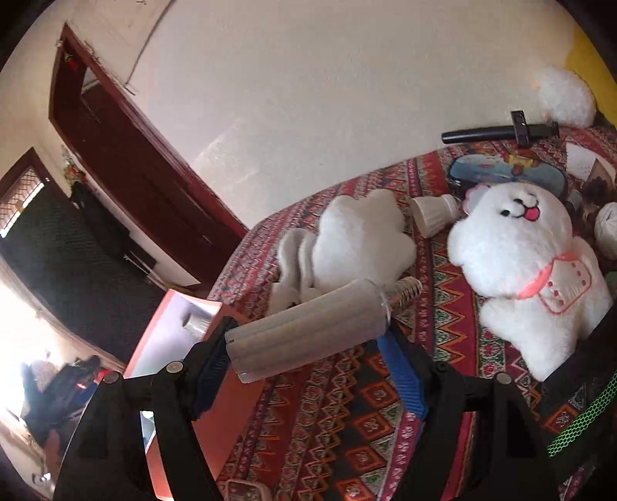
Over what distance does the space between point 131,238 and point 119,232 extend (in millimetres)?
139

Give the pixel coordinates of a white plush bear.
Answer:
(521,262)

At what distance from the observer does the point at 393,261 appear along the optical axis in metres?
0.274

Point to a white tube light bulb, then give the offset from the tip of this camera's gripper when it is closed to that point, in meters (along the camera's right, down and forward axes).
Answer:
[312, 330], offset (0.002, -0.006, -0.033)

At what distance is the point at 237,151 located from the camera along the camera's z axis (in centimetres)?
70.1

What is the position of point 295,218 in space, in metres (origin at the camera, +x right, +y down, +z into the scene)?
(-0.024, -0.096, 0.602)

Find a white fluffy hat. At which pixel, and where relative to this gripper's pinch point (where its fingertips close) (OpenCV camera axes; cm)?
(359, 243), offset (6.4, -5.2, 15.2)

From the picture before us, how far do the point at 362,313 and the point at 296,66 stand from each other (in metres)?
0.603

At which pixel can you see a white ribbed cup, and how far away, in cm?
[434,214], 27.7 cm

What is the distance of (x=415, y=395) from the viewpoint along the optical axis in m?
0.064

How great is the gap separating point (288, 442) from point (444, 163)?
20.89 inches

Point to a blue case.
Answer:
(505, 175)

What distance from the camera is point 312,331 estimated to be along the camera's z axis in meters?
0.096

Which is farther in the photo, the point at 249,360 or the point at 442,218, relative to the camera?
the point at 442,218

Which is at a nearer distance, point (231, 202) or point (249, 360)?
point (249, 360)

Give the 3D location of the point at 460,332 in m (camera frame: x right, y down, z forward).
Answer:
(0.162, 0.080, 0.200)

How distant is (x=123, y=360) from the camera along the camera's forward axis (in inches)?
62.01

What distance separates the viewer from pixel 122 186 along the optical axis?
3.940ft

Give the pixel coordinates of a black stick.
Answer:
(498, 133)

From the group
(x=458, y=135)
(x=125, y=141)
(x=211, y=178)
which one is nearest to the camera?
(x=458, y=135)

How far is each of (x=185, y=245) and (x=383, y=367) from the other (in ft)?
5.426

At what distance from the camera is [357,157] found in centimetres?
60.1

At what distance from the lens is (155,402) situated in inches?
1.98
